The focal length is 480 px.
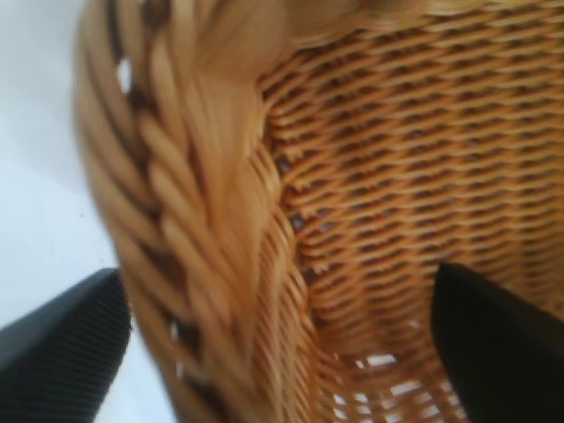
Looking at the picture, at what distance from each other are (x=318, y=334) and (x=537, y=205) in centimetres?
9.6

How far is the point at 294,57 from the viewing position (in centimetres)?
14.3

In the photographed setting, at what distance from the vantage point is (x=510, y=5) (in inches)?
5.87

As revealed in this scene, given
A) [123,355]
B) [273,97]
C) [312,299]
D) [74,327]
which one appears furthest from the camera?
[312,299]

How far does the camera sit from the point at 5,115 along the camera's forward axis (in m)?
0.136

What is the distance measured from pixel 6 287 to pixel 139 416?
74 millimetres

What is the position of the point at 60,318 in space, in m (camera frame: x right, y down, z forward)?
(-0.042, 0.020, 0.091)

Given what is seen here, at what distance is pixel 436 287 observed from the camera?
0.402 ft

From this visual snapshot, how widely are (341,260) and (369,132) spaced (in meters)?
0.047

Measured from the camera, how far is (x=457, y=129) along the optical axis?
0.161m

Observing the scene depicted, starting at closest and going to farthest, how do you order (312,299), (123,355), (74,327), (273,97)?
(74,327)
(123,355)
(273,97)
(312,299)

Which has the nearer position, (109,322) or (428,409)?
(109,322)

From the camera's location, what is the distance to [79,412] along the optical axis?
9.8cm

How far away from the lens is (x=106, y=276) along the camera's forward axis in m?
0.112

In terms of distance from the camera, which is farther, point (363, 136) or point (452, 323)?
point (363, 136)

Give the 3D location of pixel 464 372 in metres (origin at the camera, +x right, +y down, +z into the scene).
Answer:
(0.041, 0.036, 0.108)

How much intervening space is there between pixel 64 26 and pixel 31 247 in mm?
66

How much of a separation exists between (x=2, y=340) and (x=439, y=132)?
13.6cm

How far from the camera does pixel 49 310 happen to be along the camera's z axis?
0.095 m

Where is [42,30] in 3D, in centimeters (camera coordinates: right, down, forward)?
(-6.7, -5.0, 13.3)

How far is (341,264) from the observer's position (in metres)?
0.171

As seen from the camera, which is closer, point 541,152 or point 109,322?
point 109,322

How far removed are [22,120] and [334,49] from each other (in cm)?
9.3
